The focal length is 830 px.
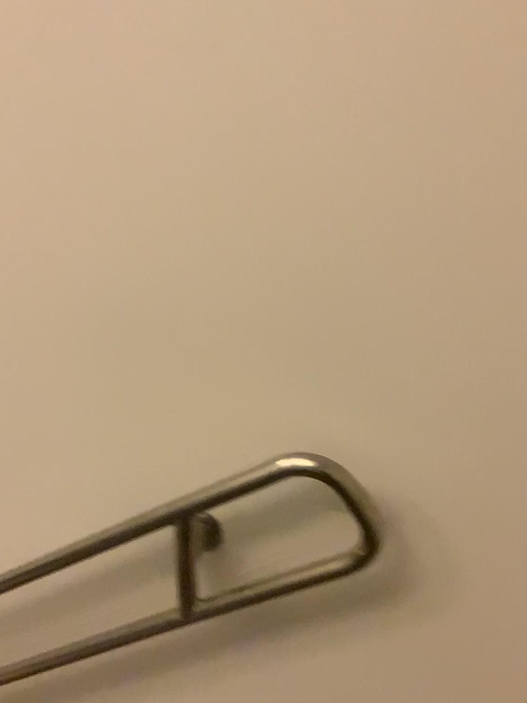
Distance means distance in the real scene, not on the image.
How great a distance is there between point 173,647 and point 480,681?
0.54 meters

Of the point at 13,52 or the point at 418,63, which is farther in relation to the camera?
the point at 13,52

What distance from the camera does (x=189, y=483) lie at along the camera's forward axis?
130cm

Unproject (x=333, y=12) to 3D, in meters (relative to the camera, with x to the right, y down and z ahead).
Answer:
(0.08, -0.37, 0.94)

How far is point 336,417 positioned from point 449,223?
0.31 metres

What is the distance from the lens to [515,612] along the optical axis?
120 centimetres

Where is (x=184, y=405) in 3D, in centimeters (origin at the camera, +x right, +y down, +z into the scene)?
(-12, 8, 123)

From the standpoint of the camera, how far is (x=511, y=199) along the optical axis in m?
0.97

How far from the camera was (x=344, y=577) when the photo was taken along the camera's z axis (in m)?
1.27

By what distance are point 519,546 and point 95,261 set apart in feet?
2.35

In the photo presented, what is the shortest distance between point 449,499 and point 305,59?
608 millimetres

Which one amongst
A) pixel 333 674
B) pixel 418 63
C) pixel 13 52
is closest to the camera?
pixel 418 63

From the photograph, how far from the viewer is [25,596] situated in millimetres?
1543

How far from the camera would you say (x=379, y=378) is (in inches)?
43.9

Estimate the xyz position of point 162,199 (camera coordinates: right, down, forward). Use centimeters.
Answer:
(-13, -20, 111)

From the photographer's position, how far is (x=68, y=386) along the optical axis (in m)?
1.29

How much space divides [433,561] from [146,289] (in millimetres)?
574

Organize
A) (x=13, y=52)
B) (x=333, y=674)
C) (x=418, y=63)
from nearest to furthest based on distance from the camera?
1. (x=418, y=63)
2. (x=13, y=52)
3. (x=333, y=674)

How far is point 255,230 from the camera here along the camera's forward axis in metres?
1.08

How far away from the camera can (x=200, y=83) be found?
1021 mm

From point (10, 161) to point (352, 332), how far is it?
53 cm
